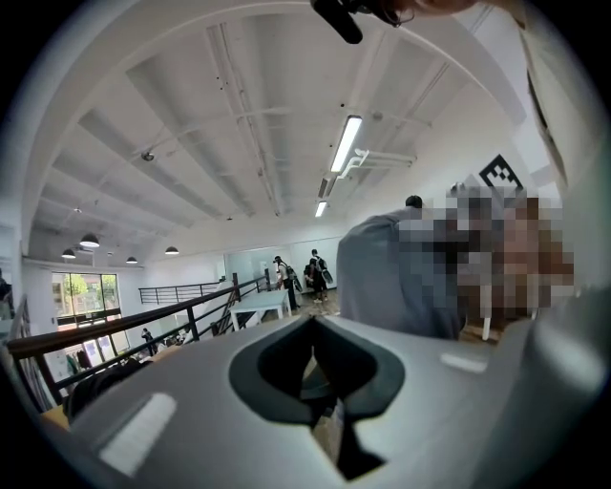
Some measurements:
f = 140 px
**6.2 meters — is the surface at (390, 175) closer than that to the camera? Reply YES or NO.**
YES

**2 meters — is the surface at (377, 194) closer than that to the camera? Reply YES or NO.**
NO

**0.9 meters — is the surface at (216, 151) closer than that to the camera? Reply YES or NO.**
NO

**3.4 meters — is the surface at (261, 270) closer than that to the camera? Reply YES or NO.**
NO

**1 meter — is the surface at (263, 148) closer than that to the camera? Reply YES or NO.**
NO

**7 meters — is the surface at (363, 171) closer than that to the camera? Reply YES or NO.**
YES

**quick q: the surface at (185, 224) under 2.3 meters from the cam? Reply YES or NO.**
NO

